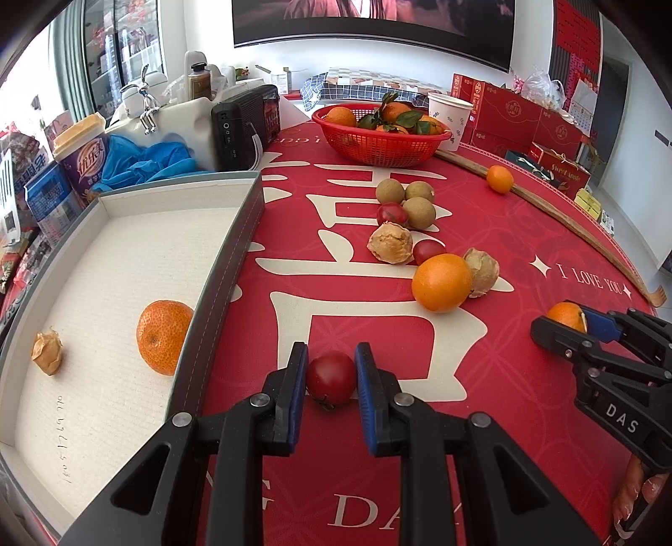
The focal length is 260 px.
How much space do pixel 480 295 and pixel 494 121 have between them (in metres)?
1.36

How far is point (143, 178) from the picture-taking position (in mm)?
204

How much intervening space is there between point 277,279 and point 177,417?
0.356ft

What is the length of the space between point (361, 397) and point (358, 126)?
0.905 ft

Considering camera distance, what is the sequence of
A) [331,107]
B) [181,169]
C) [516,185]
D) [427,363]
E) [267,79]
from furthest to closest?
1. [267,79]
2. [331,107]
3. [516,185]
4. [181,169]
5. [427,363]

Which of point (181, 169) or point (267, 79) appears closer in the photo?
point (181, 169)

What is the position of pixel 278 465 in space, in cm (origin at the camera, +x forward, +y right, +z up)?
(9.4, -2.3, -7.9)

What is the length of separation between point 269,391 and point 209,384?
50mm

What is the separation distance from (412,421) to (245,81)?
1.368 ft

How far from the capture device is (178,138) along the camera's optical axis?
0.693ft

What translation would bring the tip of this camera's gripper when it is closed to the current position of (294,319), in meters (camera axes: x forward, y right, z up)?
(0.012, -0.019, 0.017)

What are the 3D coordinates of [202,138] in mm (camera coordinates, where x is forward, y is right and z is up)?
(214, -133, 156)

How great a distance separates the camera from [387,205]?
18.0cm

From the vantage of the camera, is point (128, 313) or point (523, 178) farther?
point (523, 178)

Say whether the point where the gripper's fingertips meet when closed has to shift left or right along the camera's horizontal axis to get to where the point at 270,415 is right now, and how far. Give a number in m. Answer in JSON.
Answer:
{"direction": "left", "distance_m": 0.019}

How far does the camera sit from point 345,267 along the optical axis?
0.17 meters

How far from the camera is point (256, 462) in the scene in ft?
0.18

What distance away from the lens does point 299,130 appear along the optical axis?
36.2cm

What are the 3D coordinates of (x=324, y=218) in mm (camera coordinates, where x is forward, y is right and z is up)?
(201, -4, 55)

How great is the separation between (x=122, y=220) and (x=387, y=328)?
0.28 m

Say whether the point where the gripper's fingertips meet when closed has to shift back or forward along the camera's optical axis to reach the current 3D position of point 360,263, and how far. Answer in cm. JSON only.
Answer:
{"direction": "forward", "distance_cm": 4.0}

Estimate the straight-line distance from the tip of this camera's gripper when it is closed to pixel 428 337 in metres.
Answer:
0.06

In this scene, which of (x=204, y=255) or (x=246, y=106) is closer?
(x=204, y=255)

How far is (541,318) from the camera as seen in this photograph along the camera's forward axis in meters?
0.12

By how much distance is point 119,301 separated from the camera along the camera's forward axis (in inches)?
5.65

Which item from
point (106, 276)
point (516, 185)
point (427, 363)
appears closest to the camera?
point (427, 363)

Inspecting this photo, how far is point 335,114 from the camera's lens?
0.24m
